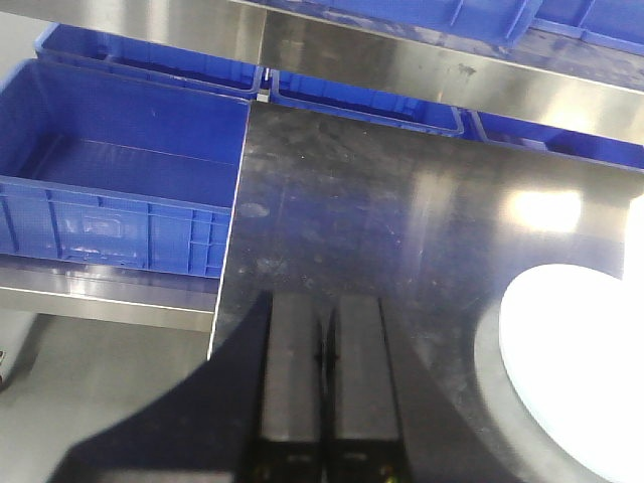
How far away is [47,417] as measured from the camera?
1.05 meters

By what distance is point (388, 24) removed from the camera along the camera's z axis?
1.605 ft

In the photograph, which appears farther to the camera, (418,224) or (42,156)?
(42,156)

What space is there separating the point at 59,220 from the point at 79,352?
1.784ft

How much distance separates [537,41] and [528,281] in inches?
12.77

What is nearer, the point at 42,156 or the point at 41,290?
the point at 41,290

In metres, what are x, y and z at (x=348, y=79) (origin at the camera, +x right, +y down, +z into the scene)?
(0.039, -0.143, 0.507)

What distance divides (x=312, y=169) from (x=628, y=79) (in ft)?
1.21

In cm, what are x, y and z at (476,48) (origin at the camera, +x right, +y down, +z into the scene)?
(16.5, -17.1, 49.8)

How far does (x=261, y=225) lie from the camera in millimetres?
400

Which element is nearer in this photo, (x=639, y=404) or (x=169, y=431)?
(x=169, y=431)

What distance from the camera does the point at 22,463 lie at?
97.4cm

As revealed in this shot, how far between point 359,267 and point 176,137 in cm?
76.7

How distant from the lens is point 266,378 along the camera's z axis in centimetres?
8.8

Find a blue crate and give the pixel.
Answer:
(112,190)

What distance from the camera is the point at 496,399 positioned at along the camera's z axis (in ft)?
1.07

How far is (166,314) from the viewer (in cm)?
81.0

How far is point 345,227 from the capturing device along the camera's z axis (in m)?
0.42
